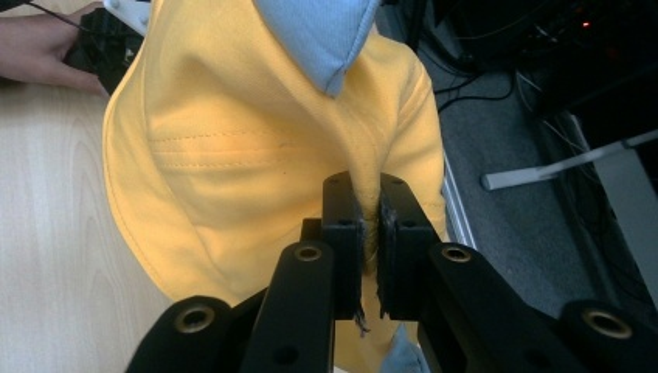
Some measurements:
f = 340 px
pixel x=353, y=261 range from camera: 8.2 cm
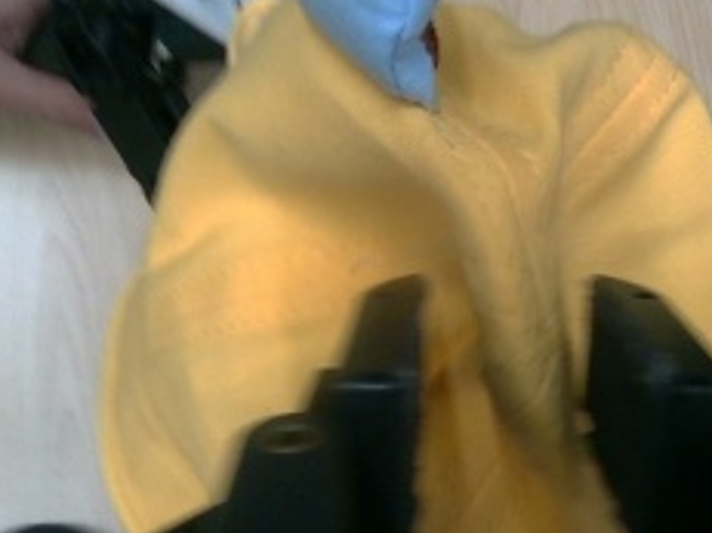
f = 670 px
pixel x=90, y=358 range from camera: 35.1 cm
